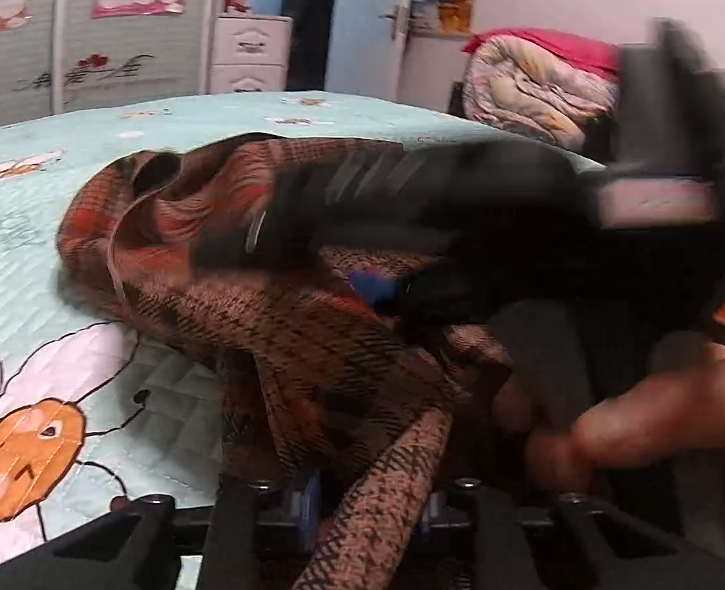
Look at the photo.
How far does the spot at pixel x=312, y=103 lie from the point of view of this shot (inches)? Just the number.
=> 46.5
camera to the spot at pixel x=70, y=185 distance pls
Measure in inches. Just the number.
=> 18.6
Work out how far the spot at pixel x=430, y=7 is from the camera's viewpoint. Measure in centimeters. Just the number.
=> 254.4
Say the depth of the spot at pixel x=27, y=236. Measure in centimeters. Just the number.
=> 34.1
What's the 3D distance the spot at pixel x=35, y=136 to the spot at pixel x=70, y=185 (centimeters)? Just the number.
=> 46.0
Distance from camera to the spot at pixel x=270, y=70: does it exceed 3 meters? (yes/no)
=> No
